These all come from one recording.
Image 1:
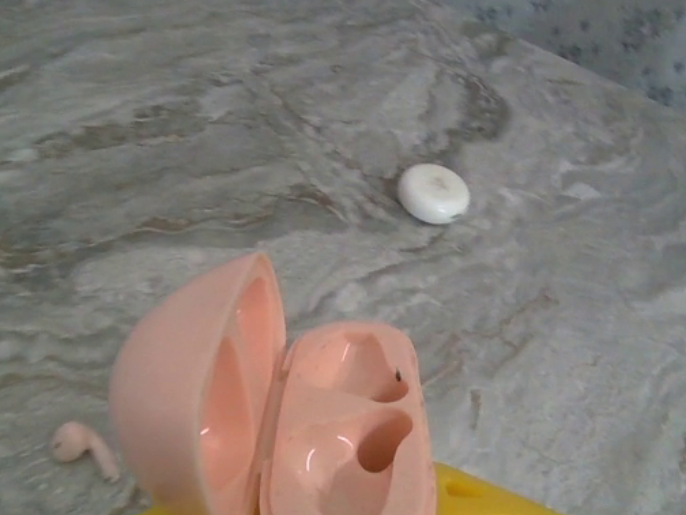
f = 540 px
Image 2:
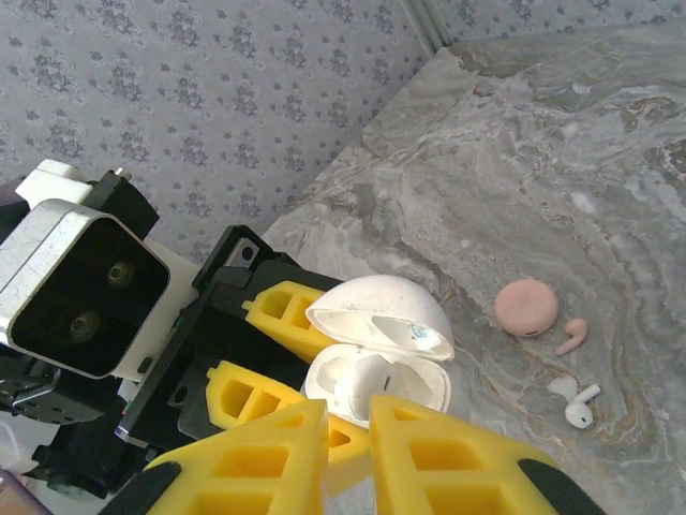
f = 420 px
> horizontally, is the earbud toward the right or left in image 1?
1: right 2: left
2
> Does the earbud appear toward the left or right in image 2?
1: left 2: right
2
